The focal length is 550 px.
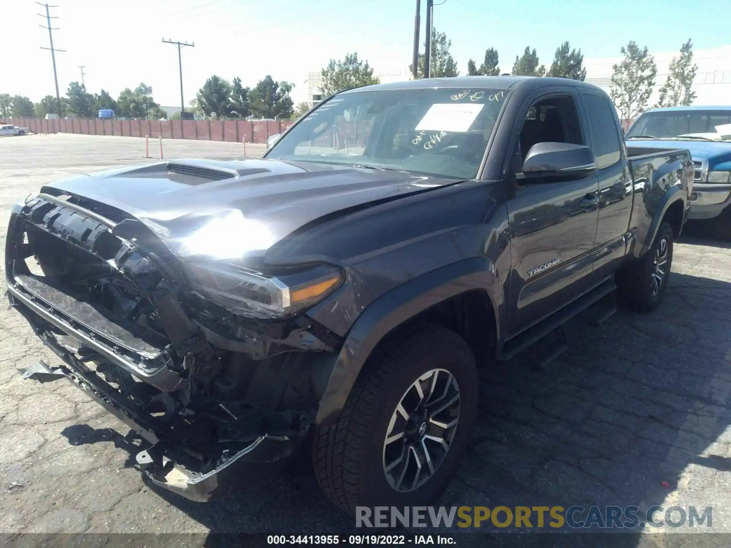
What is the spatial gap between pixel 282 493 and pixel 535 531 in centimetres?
114

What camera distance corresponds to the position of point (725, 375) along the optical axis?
12.5ft

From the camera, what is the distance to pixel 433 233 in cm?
229

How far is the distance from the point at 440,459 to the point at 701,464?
4.75 ft

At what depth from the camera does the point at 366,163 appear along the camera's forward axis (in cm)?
317

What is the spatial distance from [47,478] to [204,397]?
127cm

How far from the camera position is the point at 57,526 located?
2.34 m

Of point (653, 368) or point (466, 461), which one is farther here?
point (653, 368)

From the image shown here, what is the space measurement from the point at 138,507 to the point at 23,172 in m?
16.6

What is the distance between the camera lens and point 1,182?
43.5ft

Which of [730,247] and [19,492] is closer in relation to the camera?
[19,492]

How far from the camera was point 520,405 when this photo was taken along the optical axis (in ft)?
11.2

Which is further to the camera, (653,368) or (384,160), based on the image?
(653,368)

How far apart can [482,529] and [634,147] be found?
184 inches

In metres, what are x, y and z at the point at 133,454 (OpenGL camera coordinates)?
(-0.85, -0.66, -2.03)

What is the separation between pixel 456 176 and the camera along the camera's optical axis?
279 centimetres

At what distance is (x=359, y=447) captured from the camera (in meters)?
2.04

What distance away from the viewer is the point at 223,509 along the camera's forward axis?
2.48m

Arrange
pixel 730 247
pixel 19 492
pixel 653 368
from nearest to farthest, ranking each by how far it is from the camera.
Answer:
pixel 19 492, pixel 653 368, pixel 730 247

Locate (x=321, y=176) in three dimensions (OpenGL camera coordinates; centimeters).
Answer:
(-22, 49, -277)

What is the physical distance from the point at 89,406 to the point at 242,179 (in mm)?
1692

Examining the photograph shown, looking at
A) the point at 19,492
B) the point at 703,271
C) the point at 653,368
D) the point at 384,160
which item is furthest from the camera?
the point at 703,271

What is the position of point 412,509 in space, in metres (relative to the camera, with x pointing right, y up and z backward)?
(0.21, -1.02, -2.40)
